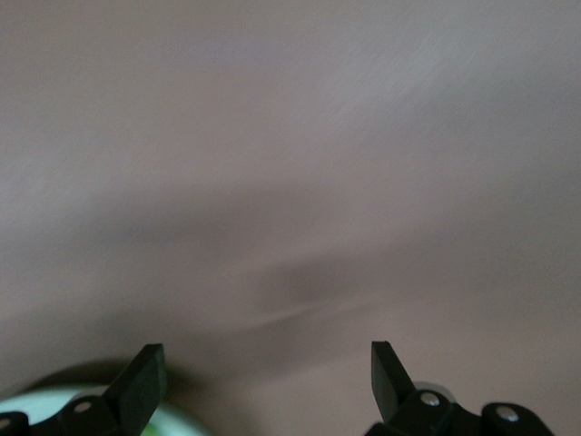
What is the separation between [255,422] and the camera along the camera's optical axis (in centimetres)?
22.9

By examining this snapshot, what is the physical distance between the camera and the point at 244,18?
18.4cm

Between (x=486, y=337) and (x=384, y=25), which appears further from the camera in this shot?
(x=486, y=337)

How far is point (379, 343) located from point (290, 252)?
0.267ft

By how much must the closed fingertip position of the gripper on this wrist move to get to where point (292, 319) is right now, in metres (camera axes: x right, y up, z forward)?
(0.011, -0.002, 0.053)

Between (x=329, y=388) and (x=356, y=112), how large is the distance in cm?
17.2

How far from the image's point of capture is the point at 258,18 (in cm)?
18.5

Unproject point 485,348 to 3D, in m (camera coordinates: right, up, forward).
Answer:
(0.125, -0.083, 0.225)

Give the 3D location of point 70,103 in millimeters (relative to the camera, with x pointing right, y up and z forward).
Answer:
(-120, 63, 189)

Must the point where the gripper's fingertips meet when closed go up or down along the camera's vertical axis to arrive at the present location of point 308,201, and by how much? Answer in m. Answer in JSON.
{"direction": "up", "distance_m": 0.070}

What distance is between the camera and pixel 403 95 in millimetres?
195

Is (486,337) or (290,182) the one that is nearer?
(290,182)

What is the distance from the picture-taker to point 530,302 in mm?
220

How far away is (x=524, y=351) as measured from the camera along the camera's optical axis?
227 mm

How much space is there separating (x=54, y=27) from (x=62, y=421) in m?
0.19

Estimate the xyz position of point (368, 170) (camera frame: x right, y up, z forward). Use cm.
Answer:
(4.3, 2.8, 20.1)

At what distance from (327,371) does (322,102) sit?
16.5 centimetres

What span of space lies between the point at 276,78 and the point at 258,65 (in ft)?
0.04

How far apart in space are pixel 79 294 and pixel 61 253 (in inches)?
1.04

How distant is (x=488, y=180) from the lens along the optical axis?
205mm

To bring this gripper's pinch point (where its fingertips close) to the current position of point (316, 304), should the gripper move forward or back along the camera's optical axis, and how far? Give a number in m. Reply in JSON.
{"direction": "forward", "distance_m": 0.051}

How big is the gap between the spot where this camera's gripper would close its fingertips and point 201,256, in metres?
0.07

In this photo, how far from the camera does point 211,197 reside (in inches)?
7.91

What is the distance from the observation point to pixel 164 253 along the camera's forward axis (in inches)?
8.10
